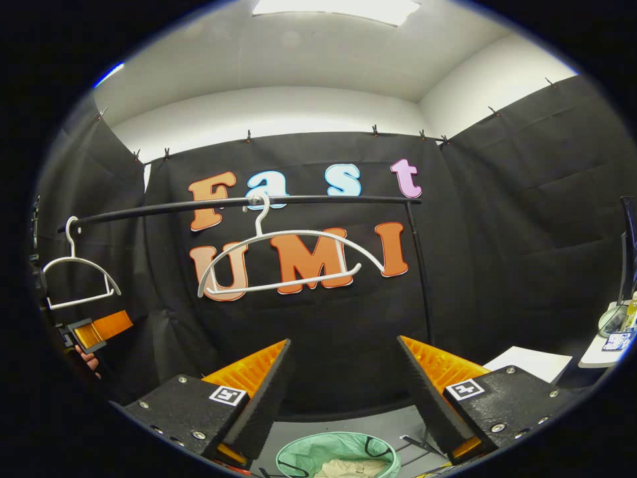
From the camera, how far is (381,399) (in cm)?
88.3

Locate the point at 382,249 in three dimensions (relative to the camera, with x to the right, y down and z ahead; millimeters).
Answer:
(344, 62, 1101)

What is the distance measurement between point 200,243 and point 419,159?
1512mm

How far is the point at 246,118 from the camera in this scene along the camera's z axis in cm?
168.7

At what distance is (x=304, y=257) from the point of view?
1.039 meters

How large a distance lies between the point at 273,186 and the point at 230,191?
9.41 inches

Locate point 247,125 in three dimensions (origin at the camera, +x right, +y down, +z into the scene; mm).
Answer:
(-706, -1231, 1679)

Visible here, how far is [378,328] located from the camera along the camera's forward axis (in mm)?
993

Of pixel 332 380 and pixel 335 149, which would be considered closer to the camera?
pixel 332 380

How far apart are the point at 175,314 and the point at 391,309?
1165 millimetres

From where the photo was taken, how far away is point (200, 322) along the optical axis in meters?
0.926

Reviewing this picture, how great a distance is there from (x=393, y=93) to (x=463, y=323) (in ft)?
9.880

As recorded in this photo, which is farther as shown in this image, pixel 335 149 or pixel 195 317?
pixel 335 149

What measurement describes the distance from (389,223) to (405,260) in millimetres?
254

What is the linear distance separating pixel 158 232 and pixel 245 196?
21.76 inches

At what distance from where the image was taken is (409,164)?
49.07 inches

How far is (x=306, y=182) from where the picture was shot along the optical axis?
44.33 inches

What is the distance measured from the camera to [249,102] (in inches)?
67.98

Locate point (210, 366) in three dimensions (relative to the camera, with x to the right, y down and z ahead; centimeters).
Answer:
(-62.7, 78.9, 85.7)

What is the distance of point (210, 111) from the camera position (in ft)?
5.331

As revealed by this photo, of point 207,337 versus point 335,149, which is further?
point 335,149
